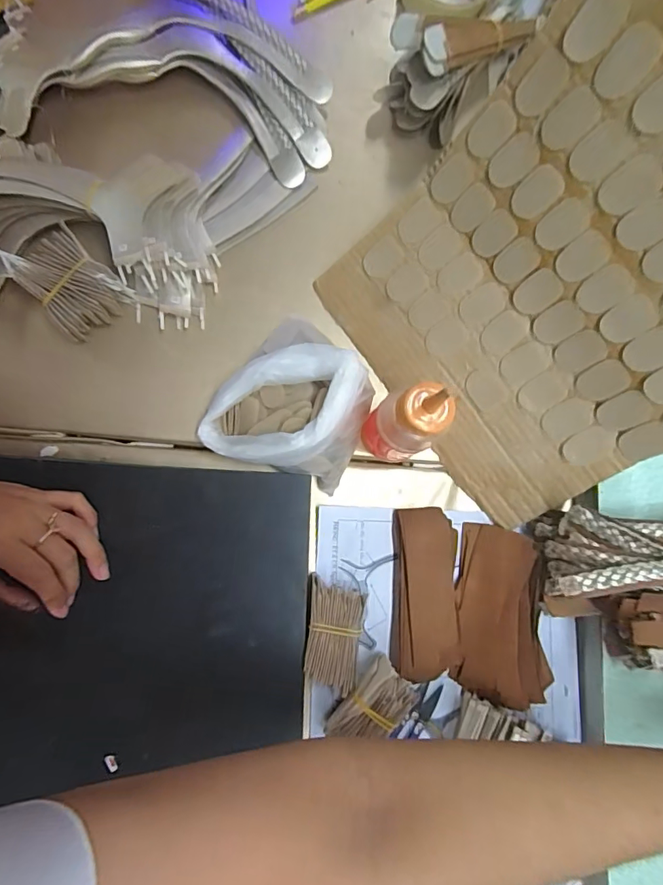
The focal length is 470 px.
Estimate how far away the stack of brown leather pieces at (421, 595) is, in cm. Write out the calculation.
Endpoints: (425, 507), (425, 681)
Physical size ≈ 14.3 cm
Size in the image = 681 - 507 = 174 px
Depth = focal length * physical size / size in the image = 470 * 14.3 / 174 = 38.6 cm
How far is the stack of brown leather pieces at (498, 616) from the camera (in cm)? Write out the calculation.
Endpoints: (501, 527), (501, 705)
Physical size ≈ 14.5 cm
Size in the image = 705 - 527 = 178 px
Depth = focal length * physical size / size in the image = 470 * 14.5 / 178 = 38.3 cm
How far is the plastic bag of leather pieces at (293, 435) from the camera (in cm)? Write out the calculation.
Endpoints: (309, 323), (241, 461)
Physical size ≈ 12.8 cm
Size in the image = sqrt((309 - 241)^2 + (461 - 323)^2) = 154 px
Depth = focal length * physical size / size in the image = 470 * 12.8 / 154 = 39.1 cm
